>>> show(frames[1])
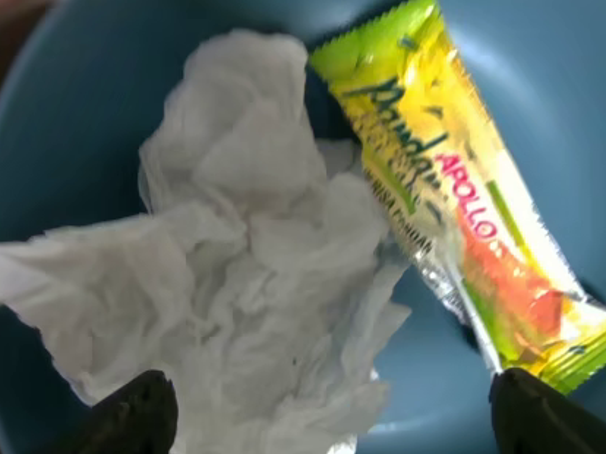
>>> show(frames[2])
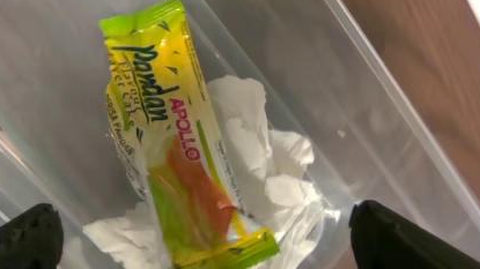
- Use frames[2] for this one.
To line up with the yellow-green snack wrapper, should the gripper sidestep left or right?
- Left.
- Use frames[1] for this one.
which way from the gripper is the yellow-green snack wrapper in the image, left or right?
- Right.
